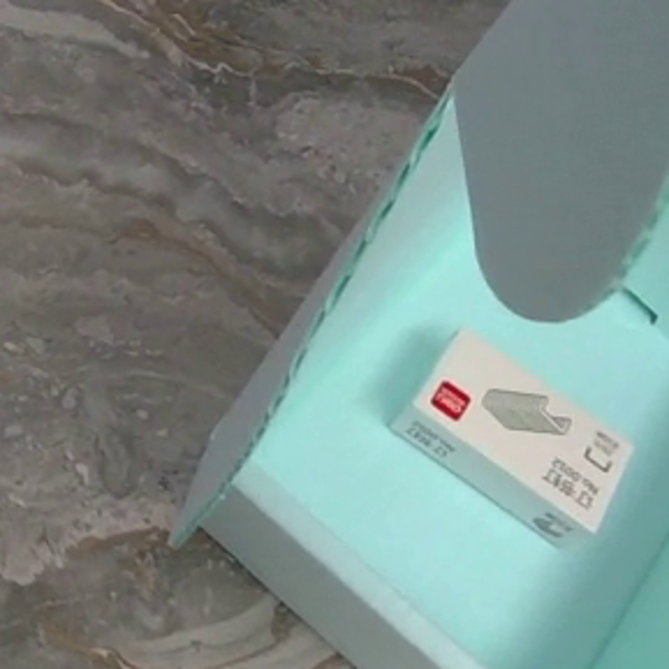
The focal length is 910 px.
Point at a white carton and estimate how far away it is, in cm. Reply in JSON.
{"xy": [482, 417], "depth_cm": 22.7}
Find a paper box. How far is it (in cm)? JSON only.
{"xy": [663, 343], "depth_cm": 27.2}
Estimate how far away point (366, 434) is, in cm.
23.7
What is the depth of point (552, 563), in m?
0.232
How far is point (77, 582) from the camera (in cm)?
20.7
